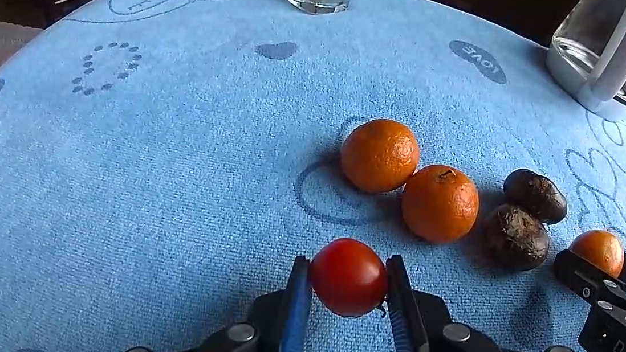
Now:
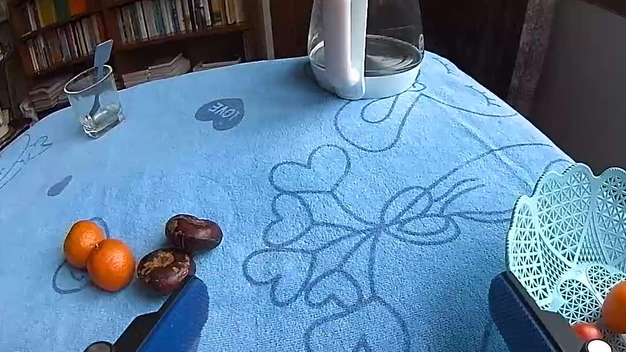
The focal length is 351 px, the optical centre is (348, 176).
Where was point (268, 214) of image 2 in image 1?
[576, 201]
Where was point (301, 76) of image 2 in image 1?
[536, 59]
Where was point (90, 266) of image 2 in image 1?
[434, 200]
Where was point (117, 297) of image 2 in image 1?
[434, 252]
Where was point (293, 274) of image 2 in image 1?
hidden
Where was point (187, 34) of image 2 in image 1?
out of view
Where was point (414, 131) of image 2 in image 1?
out of view
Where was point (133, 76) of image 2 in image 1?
out of view
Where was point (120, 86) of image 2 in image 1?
out of view
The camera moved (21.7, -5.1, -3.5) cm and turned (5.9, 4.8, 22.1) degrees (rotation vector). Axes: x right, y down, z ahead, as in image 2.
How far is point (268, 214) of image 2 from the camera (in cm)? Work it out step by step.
In image 1: (576, 201)
Lens distortion: too large to triangulate
Depth ≈ 27.3 cm
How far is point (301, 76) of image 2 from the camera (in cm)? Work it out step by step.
In image 1: (536, 59)
Lens distortion: too large to triangulate
Depth ≈ 47.7 cm
